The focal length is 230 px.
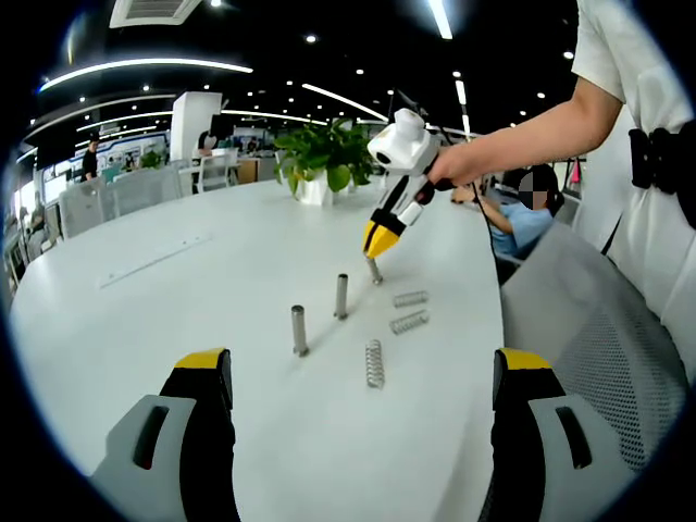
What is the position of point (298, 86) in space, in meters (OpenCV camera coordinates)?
(-1.438, -4.196, 4.434)

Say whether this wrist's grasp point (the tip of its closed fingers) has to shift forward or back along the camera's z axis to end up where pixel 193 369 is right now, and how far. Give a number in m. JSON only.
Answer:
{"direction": "back", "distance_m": 0.047}

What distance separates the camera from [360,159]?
0.724 metres

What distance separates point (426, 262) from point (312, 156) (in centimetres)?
46.8

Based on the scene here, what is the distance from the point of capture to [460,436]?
5.39 inches

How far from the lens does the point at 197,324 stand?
22.2cm

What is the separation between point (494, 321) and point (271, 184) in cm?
117.0

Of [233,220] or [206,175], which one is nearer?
[233,220]

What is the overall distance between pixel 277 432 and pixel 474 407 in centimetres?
17.9

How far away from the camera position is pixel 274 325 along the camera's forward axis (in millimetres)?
248

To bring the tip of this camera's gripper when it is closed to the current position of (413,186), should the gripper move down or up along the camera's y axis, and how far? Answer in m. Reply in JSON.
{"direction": "up", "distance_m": 0.149}

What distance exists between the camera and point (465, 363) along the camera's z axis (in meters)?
0.217

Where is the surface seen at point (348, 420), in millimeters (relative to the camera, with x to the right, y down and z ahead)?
(-7, 136, 155)

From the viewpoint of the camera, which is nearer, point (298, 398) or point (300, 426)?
point (300, 426)

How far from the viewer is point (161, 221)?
52.4 cm

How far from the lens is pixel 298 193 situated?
2.520 feet

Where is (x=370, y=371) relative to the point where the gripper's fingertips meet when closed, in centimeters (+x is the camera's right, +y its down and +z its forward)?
(1.0, 5.5, 9.1)

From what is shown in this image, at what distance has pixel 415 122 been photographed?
0.245 meters

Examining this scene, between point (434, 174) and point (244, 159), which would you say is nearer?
point (434, 174)

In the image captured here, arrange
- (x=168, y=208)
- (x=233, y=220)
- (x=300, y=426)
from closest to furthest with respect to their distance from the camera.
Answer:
1. (x=300, y=426)
2. (x=233, y=220)
3. (x=168, y=208)

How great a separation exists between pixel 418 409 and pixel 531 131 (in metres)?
0.360

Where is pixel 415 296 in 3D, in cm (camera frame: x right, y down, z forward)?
(8.6, 5.8, 32.0)

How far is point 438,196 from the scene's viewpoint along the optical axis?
51.16 inches

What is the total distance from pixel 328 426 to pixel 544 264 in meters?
0.363

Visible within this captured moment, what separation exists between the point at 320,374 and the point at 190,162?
190.30 inches

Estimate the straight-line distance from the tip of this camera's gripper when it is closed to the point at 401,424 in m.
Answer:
0.098

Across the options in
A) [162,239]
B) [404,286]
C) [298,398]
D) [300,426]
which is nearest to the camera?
[300,426]
